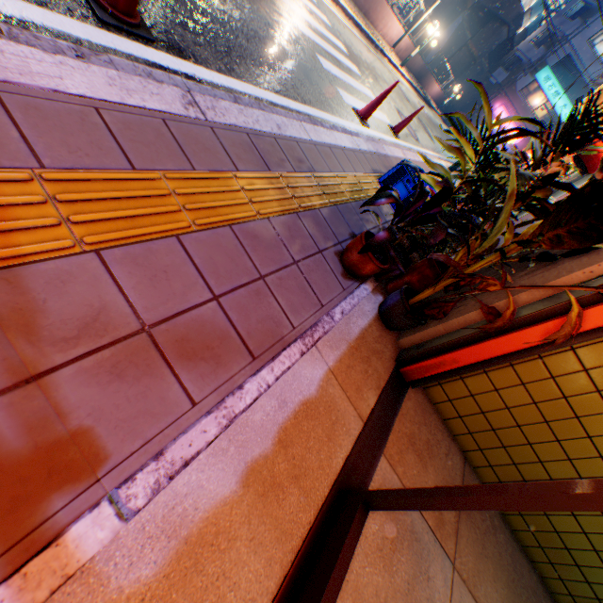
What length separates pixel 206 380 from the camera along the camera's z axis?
3.83ft

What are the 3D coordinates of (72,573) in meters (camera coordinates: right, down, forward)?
(-0.55, 0.65, 0.72)

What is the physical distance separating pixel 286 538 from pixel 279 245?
1.44 metres

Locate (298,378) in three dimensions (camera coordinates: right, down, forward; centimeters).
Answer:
(-2, 38, 151)

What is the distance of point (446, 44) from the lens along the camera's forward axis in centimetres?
5581

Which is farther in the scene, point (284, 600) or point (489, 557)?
point (489, 557)

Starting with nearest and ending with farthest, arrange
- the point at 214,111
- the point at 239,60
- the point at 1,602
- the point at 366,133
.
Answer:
the point at 1,602 → the point at 214,111 → the point at 239,60 → the point at 366,133

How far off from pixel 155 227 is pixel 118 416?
2.51 ft

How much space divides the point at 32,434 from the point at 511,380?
2.48 metres

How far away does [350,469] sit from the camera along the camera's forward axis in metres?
1.48

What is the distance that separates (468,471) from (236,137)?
9.91 ft

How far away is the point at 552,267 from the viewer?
1.95 metres

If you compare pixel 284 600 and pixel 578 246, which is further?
pixel 578 246

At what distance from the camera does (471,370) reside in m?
2.01

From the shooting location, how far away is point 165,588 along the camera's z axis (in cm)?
83

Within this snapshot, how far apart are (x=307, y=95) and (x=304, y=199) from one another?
277 centimetres

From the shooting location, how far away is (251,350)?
1.38 metres

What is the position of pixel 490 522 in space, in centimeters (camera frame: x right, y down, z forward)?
(141, 165, 225)

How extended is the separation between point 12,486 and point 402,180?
4.18 m

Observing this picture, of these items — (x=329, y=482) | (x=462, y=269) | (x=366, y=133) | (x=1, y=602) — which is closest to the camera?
(x=1, y=602)

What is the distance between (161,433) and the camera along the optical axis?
982mm

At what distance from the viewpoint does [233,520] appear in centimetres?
102
